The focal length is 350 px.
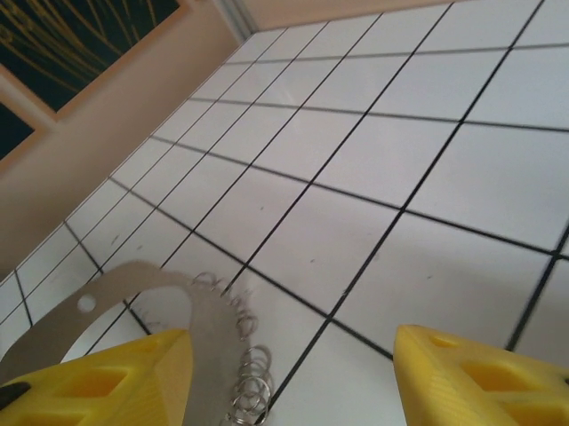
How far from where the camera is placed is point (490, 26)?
35.9cm

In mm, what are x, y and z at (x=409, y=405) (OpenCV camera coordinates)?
(30, 45, 82)

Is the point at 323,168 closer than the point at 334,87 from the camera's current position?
Yes

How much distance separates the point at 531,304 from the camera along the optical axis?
0.192 m

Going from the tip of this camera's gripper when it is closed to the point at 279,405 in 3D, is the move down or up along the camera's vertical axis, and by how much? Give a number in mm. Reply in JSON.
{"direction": "down", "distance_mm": 86}

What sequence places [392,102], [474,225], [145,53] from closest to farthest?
[474,225]
[392,102]
[145,53]

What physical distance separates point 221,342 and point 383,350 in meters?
0.126

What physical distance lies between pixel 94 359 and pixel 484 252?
22.3 centimetres

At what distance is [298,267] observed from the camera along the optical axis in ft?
0.935

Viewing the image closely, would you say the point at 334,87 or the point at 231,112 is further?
the point at 231,112

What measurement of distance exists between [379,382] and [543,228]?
0.137 meters

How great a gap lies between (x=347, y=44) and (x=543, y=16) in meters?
0.226

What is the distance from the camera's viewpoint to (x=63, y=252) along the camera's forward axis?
50.2 centimetres

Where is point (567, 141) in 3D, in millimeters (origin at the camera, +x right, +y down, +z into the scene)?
(196, -52, 241)

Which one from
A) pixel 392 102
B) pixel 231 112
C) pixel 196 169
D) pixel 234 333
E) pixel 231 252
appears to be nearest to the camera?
pixel 234 333

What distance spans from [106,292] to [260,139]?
0.823 feet

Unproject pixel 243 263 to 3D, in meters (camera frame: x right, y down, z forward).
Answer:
(-0.037, 0.042, 0.317)

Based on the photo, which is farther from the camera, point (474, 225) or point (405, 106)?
point (405, 106)

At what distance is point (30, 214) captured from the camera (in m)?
0.596

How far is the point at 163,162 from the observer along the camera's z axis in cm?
52.9

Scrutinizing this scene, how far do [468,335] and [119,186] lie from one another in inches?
20.56

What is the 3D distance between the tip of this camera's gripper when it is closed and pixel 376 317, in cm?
15.1

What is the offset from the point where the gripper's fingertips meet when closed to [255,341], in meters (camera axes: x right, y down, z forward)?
(-0.023, 0.058, 0.168)

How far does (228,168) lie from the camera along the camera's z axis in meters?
0.431

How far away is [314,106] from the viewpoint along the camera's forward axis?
42.4cm

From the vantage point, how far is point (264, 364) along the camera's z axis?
246 mm

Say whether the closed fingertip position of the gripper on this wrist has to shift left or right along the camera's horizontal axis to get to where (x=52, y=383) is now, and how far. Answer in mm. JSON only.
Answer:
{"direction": "left", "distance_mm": 45}
